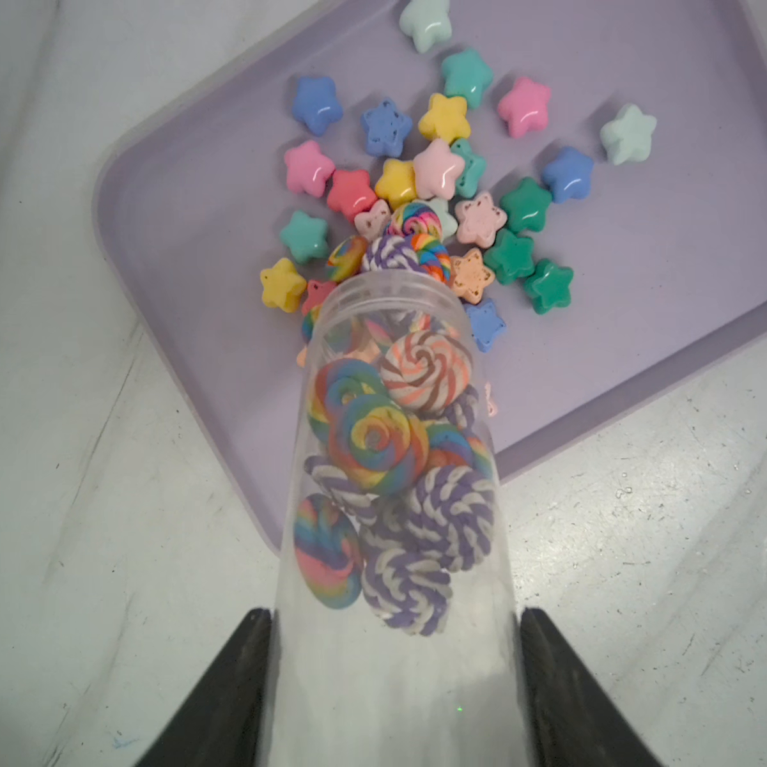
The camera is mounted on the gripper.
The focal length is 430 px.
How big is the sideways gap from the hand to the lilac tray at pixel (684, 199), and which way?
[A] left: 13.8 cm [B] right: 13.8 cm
B
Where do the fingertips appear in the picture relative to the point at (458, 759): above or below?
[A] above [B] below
A
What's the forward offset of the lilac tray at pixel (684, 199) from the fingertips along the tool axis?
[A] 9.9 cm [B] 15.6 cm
B
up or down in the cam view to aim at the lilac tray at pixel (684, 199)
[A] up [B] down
A
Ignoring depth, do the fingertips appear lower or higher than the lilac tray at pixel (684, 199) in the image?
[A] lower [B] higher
A
